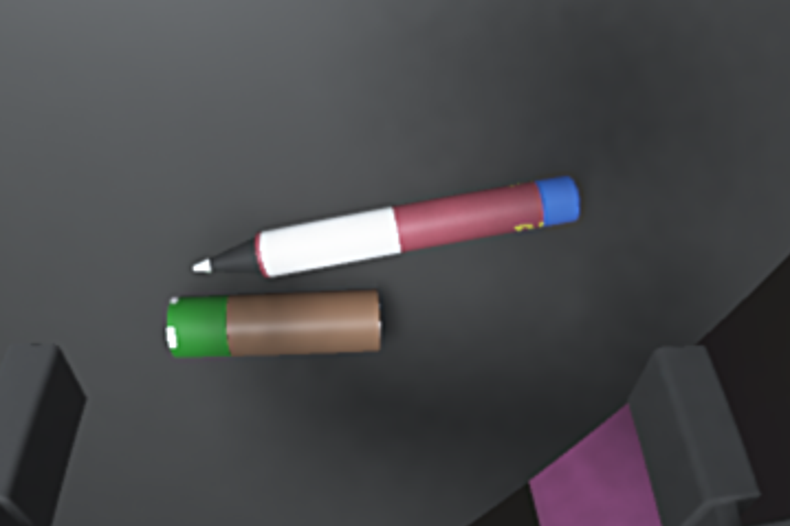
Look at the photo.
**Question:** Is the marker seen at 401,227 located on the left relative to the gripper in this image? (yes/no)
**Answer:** no

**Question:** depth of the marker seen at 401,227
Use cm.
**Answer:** 18.9 centimetres

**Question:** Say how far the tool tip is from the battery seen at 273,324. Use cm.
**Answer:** 10.0 centimetres

